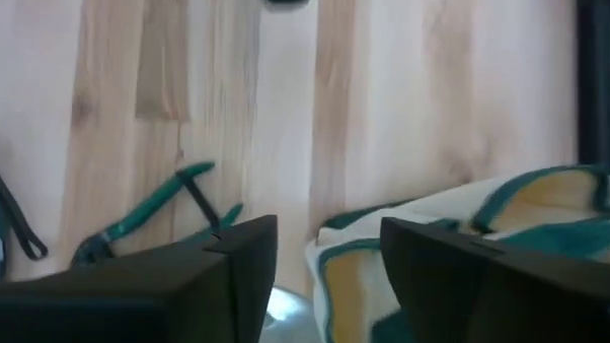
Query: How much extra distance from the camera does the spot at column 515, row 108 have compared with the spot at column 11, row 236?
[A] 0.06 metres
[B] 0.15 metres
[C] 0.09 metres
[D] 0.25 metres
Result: A
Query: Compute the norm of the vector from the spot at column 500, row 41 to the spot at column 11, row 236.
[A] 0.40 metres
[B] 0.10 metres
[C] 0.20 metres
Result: A
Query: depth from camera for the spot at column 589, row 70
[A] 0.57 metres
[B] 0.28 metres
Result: B
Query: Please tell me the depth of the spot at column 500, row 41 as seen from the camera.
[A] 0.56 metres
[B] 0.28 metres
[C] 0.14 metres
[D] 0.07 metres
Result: B
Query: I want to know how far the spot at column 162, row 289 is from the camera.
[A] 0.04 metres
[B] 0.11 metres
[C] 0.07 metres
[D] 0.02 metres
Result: A
